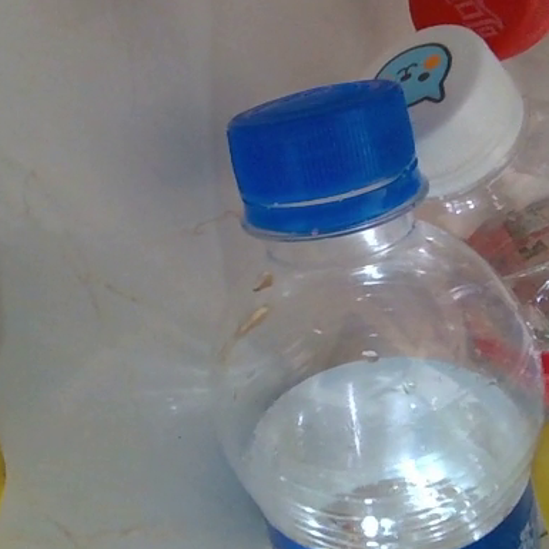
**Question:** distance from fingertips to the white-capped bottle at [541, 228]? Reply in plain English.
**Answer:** The gap from the gripper tips to the white-capped bottle at [541, 228] is around 0.081 m.

